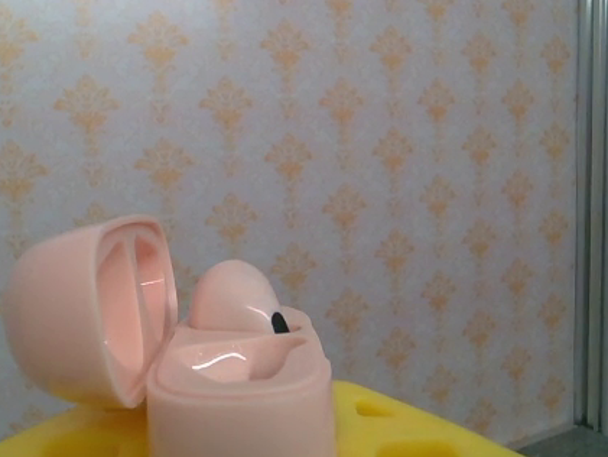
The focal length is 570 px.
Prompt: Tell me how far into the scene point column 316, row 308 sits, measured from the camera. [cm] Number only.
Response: 67.1

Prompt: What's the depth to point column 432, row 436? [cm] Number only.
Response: 7.2

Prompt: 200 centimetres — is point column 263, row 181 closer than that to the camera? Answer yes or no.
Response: yes

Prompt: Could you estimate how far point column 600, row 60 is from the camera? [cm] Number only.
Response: 83.0

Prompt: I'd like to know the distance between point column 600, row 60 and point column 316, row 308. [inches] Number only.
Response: 21.4

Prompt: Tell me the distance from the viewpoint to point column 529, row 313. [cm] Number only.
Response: 85.3

